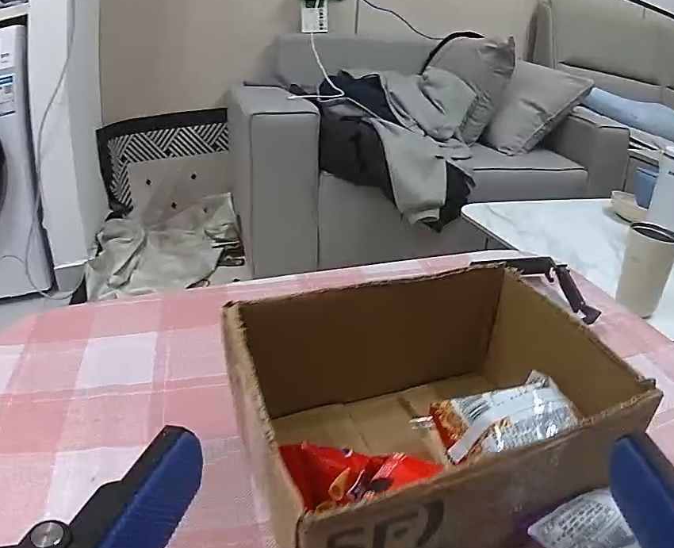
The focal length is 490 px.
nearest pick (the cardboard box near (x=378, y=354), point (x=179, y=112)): cardboard box near (x=378, y=354)
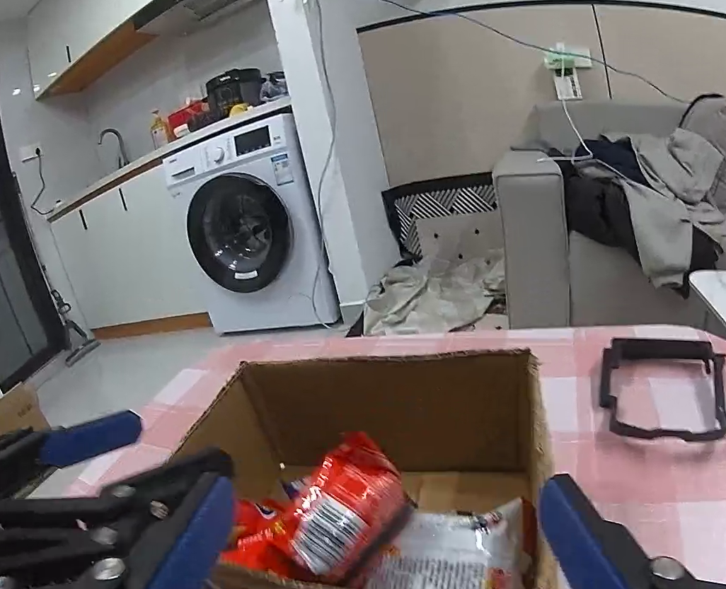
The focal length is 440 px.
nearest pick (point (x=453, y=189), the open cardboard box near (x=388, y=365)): open cardboard box near (x=388, y=365)
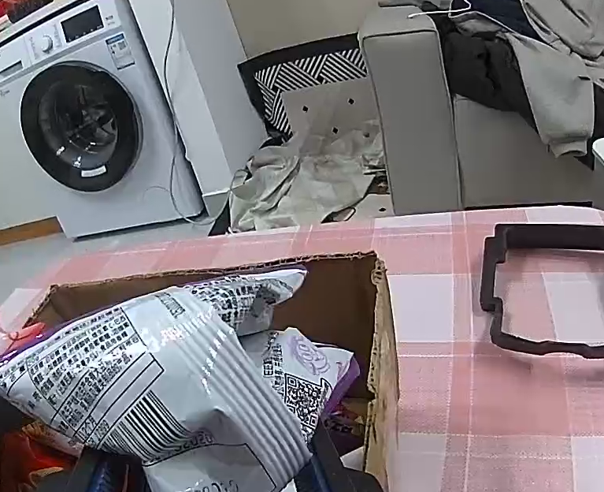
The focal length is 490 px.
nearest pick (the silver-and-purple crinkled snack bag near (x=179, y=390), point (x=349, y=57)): silver-and-purple crinkled snack bag near (x=179, y=390)
